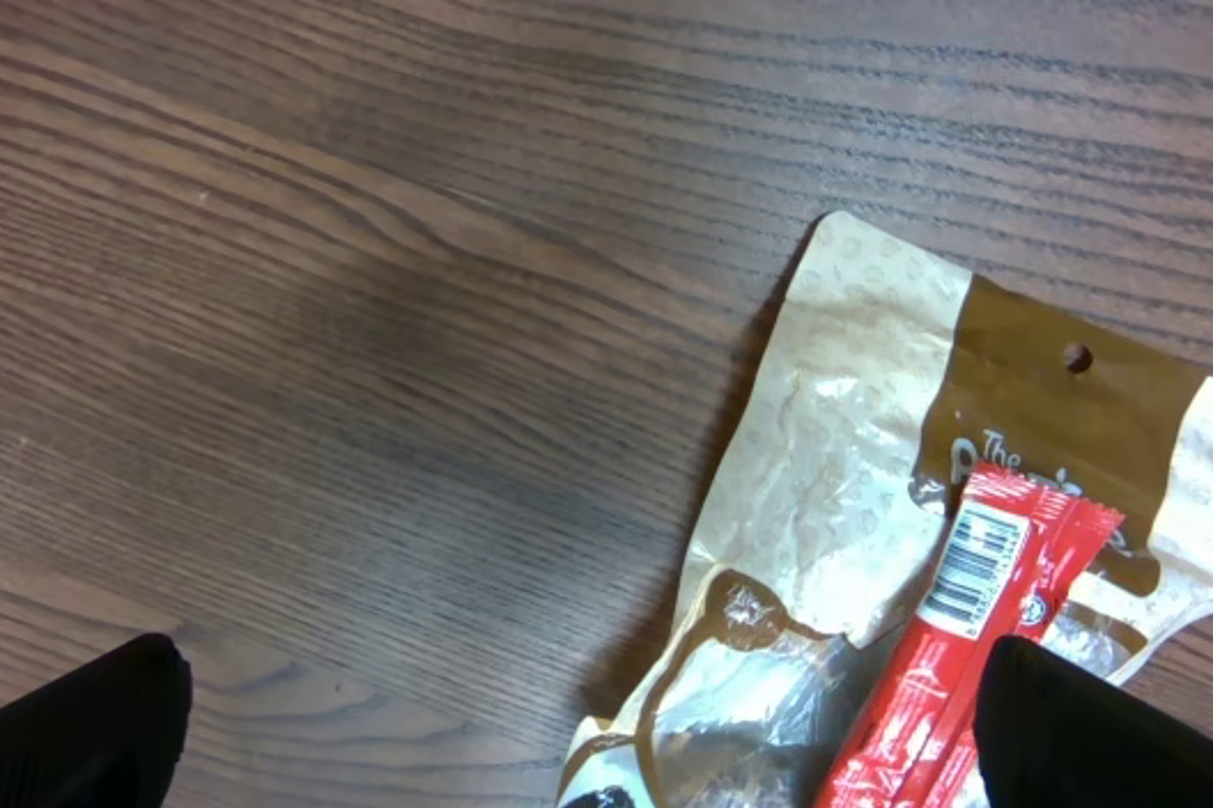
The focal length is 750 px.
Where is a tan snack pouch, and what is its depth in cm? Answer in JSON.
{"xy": [931, 375], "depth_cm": 19.4}
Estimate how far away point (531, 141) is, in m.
0.198
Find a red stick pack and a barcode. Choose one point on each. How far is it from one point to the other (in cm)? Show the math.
Red stick pack: at (1030, 531), depth ≈ 17.6 cm
Barcode: at (984, 547), depth ≈ 17.8 cm
Gap across the image ≈ 1.1 cm
Depth gap = 17.8 - 17.6 = 0.2 cm
Distance = √(gap across the image² + depth gap²) = √(1.1² + 0.2²) = 1.1 cm
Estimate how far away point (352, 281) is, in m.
0.213
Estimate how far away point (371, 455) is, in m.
0.227
